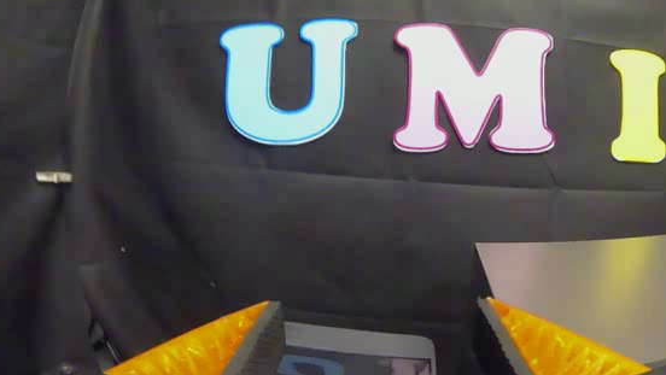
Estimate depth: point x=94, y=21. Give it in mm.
It's 921 mm away.
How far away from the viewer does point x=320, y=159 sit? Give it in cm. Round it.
Somewhere near 87 cm.
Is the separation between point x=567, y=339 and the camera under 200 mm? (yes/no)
yes
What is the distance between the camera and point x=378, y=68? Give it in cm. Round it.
That's 82 cm.
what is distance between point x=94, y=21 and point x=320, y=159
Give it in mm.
Around 846 mm.
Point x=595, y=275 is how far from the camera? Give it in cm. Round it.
Around 34 cm.
